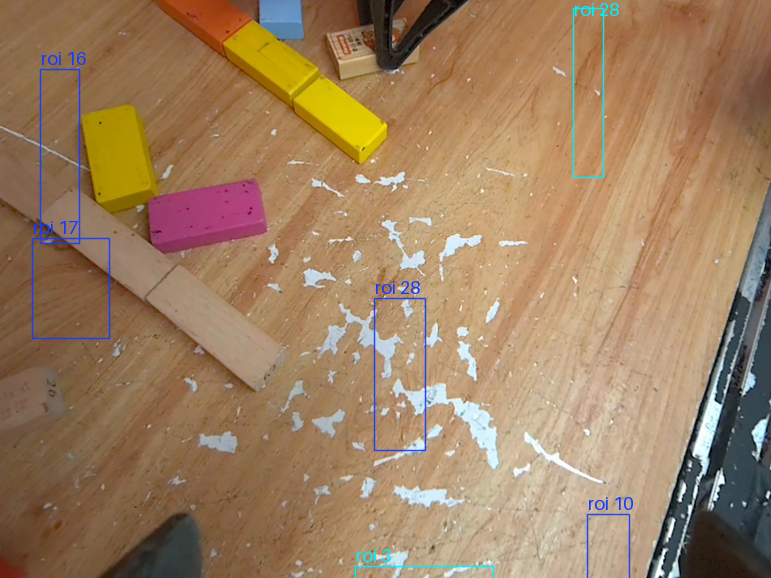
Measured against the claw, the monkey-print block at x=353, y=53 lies left.
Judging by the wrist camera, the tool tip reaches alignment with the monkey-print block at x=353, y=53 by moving up.
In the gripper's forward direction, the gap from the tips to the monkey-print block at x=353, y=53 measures 30.5 cm.
